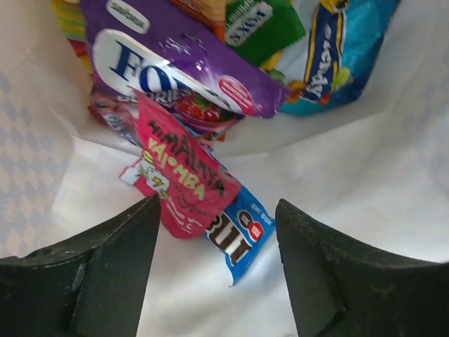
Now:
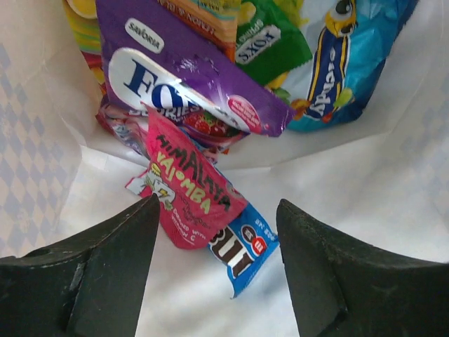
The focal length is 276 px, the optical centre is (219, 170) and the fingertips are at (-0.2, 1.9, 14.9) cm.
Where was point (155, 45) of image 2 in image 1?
[139, 25]
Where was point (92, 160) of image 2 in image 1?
[85, 151]
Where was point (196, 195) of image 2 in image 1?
[190, 181]
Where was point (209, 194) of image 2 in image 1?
[203, 180]
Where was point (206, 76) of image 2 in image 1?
[194, 56]
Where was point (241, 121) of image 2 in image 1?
[233, 102]
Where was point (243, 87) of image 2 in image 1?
[233, 66]
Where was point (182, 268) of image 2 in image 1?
[179, 257]
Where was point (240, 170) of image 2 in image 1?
[237, 157]
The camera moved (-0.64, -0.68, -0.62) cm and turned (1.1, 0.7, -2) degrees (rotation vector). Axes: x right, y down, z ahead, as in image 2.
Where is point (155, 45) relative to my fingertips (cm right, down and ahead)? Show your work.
Match in image 1: (139, 25)
Lens distortion: small
Corrected for the turn = (139, 25) rotated by (-1.1, -0.7, 2) degrees = (141, 28)
Shift in y = 28 - 45 = -17 px
Pixels from centre = 28 - 170 = -142 px
Depth = (focal length * move down - pixels from centre * move ahead) / shift = (276 * (-0.68) - (-142) * (-0.62)) / (-17) = (-187.68 - 88.04) / (-17) = -275.72 / (-17) = 16.2 cm
Right of the camera = (x - centre x) * depth / focal length = (155 - 219) * 16.2 / 276 = -3.8 cm
Down from the camera = (y - centre y) * depth / focal length = (45 - 170) * 16.2 / 276 = -7.3 cm
From the fingertips = (right, down, depth) - fingertips = (-3.8, -7.3, 16.2) - (-0.2, 1.9, 14.9) = (-3.6, -9.2, 1.3) cm
If I closed now, would that point be between the fingertips? no
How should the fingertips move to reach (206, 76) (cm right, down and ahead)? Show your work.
Match in image 1: (194, 56)
Lens distortion: small
Corrected for the turn = (194, 56) rotated by (-1.1, -0.7, 2) degrees = (195, 61)
Shift in y = 61 - 76 = -15 px
Pixels from centre = 61 - 170 = -109 px
Depth = (focal length * move down - pixels from centre * move ahead) / shift = (276 * (-0.68) - (-109) * (-0.62)) / (-15) = (-187.68 - 67.58) / (-15) = -255.26 / (-15) = 17.0 cm
Right of the camera = (x - centre x) * depth / focal length = (206 - 219) * 17.0 / 276 = -0.8 cm
Down from the camera = (y - centre y) * depth / focal length = (76 - 170) * 17.0 / 276 = -5.8 cm
From the fingertips = (right, down, depth) - fingertips = (-0.8, -5.8, 17.0) - (-0.2, 1.9, 14.9) = (-0.6, -7.7, 2.1) cm
If I closed now, would that point be between the fingertips? no
